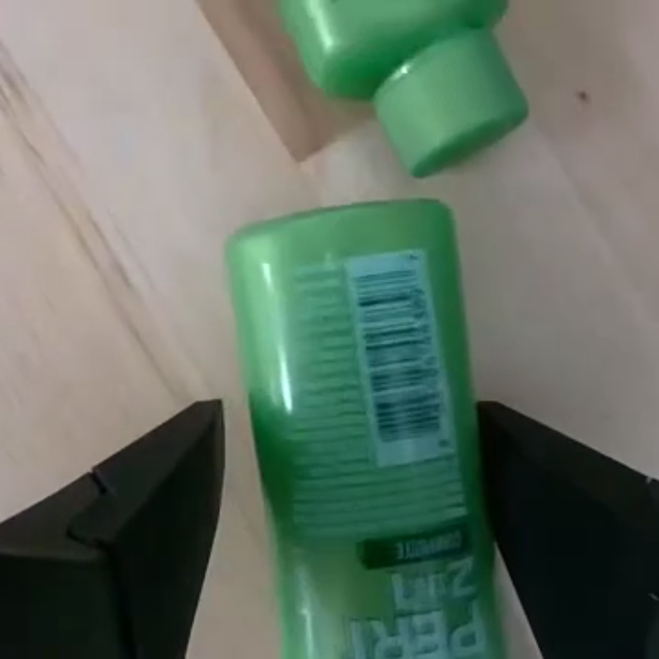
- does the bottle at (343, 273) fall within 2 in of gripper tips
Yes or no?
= Yes
